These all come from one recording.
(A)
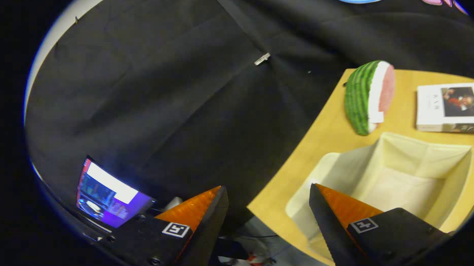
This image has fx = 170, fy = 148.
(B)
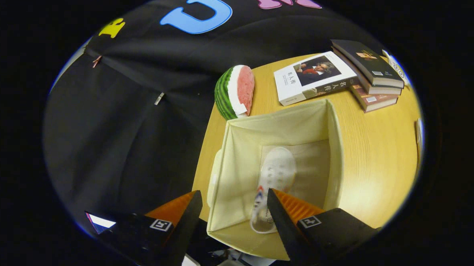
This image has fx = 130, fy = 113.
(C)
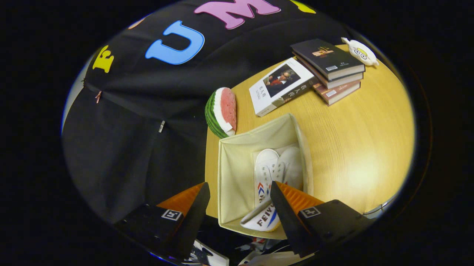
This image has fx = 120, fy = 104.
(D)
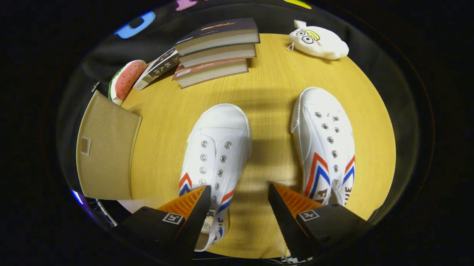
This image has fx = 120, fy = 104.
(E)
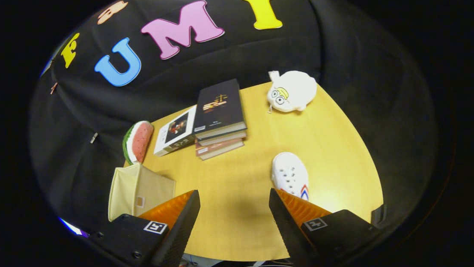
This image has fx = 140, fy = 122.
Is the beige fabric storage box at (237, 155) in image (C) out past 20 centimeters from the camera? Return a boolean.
true

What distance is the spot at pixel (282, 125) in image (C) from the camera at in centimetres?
about 24.4 centimeters

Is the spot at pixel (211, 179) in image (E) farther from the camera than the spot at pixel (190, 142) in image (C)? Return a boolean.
false

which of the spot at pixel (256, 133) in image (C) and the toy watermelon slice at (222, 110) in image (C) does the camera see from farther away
the toy watermelon slice at (222, 110) in image (C)

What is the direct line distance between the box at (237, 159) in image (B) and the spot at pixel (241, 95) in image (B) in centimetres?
about 26.1 centimeters

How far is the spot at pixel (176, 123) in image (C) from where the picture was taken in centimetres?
about 96.2 centimeters

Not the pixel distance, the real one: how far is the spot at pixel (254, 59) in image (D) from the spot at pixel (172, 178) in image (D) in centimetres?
about 37.0 centimeters

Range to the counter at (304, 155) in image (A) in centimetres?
about 54.3 centimeters

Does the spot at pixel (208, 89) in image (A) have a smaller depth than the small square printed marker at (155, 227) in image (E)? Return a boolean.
false

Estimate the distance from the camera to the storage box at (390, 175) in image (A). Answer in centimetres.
about 26.1 centimeters

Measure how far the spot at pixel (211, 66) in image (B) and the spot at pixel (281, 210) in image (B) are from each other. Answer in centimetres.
about 82.1 centimeters

